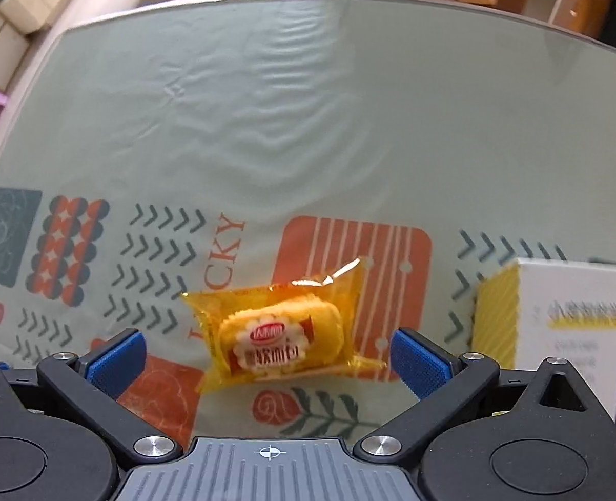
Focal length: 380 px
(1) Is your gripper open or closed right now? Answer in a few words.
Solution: It is open
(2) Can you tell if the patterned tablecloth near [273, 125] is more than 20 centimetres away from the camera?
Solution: yes
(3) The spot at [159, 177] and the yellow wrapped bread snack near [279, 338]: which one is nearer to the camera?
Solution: yellow wrapped bread snack near [279, 338]
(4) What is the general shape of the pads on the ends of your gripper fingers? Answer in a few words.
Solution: Roughly rectangular
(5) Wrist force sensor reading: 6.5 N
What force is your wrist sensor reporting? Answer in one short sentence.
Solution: My wrist force sensor reads 6.5 N.
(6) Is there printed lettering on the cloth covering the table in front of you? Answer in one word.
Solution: Yes
